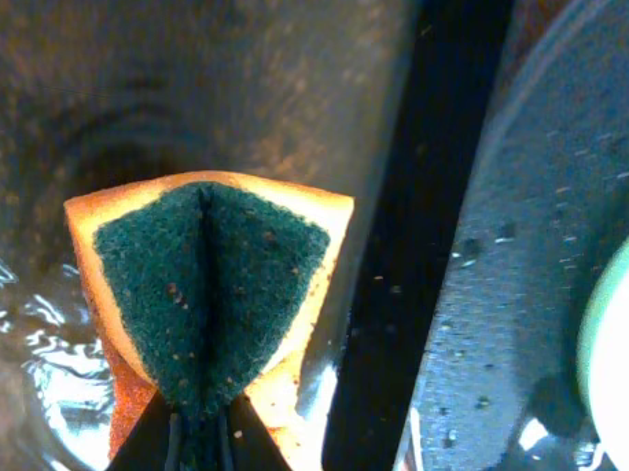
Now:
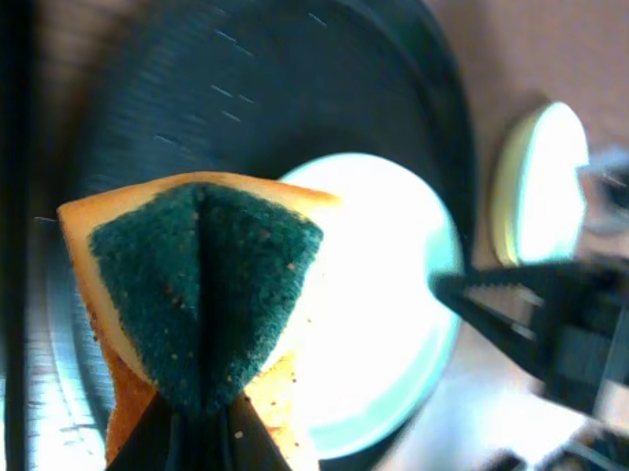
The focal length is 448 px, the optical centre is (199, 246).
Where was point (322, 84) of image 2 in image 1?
out of view
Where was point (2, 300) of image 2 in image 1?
[355, 300]
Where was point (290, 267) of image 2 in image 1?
moved
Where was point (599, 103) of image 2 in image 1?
out of view
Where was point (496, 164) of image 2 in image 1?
out of view
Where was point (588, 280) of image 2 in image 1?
out of view
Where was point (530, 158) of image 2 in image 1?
out of view
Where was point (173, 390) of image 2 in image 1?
on the gripper
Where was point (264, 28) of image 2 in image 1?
out of view
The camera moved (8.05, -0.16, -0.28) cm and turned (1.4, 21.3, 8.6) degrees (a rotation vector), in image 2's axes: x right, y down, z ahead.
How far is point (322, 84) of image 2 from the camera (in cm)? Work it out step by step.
Same point in image 1: out of view, so can't triangulate
Estimated depth ~ 27.7 cm
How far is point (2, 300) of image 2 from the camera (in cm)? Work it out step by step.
Same point in image 1: (355, 300)
Lens distortion: small
Without the rotation = (355, 300) rotated by (-1.4, -21.3, -8.6) degrees = (190, 297)
Shift in x = 190 - 2 = 188 px
Pixels from centre = 190 - 199 = -9 px
Depth = (focal length * move right - pixels from centre * move ahead) / shift = (448 * 8.05 - (-9) * (-0.28)) / 188 = (3606.4 - 2.52) / 188 = 3603.88 / 188 = 19.2 cm
